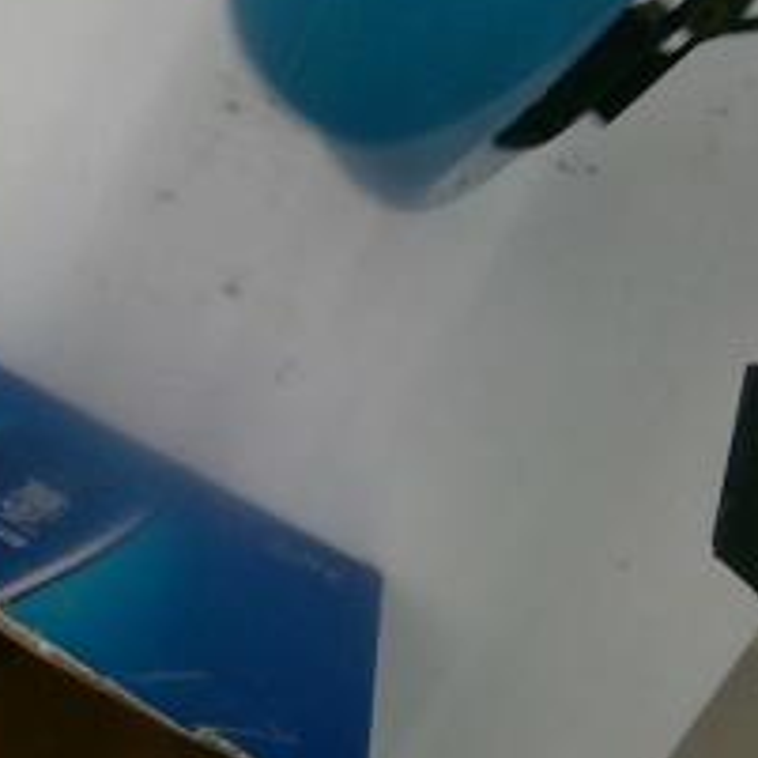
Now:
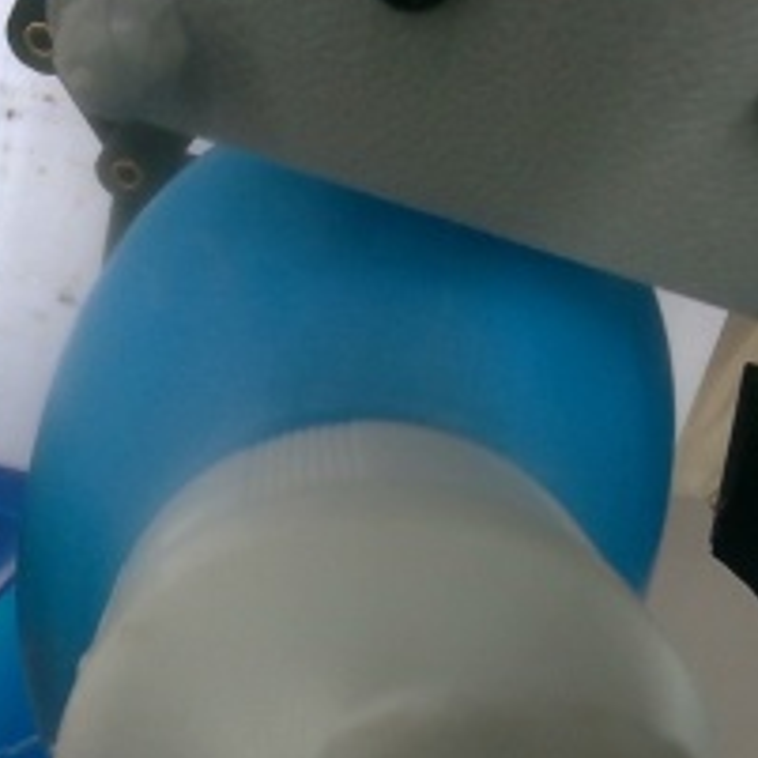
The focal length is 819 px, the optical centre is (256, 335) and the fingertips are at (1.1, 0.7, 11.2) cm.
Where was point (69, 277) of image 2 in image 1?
[240, 271]
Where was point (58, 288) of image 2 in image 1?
[227, 278]
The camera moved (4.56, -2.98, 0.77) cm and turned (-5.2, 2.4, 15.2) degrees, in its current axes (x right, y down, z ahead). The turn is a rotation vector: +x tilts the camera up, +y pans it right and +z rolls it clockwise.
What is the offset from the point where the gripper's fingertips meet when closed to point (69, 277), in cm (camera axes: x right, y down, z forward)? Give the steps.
Match in image 1: (240, 271)
Lens distortion: small
With the camera's turn undone = (240, 271) rotated by (5.2, -2.4, -15.2) degrees = (179, 207)
Parallax in x = 179 - 69 = 110 px
Pixels from centre = 179 - 256 = -77 px
Depth = (focal length × move right - pixels from centre × move ahead) / parallax = (819 × 4.56 - (-77) × 0.77) / 110 = (3734.64 - (-59.29)) / 110 = 3793.93 / 110 = 34.5 cm
Right of the camera = (x - centre x) × depth / focal length = (69 - 256) × 34.5 / 819 = -7.9 cm
Down from the camera = (y - centre y) × depth / focal length = (277 - 335) × 34.5 / 819 = -2.4 cm
From the fingertips = (right, down, depth) - fingertips = (-7.9, -2.4, 34.5) - (1.1, 0.7, 11.2) = (-9.0, -3.1, 23.3) cm
Would the fingertips close on that exact spot? no
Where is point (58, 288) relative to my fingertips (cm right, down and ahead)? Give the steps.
Match in image 1: (227, 278)
Lens distortion: small
With the camera's turn undone = (227, 278) rotated by (5.2, -2.4, -15.2) degrees = (168, 218)
Parallax in x = 168 - 58 = 110 px
Pixels from centre = 168 - 256 = -88 px
Depth = (focal length × move right - pixels from centre × move ahead) / parallax = (819 × 4.56 - (-88) × 0.77) / 110 = (3734.64 - (-67.76)) / 110 = 3802.4 / 110 = 34.6 cm
Right of the camera = (x - centre x) × depth / focal length = (58 - 256) × 34.6 / 819 = -8.4 cm
Down from the camera = (y - centre y) × depth / focal length = (288 - 335) × 34.6 / 819 = -2.0 cm
From the fingertips = (right, down, depth) - fingertips = (-8.4, -2.0, 34.6) - (1.1, 0.7, 11.2) = (-9.5, -2.7, 23.4) cm
Would the fingertips close on that exact spot? no
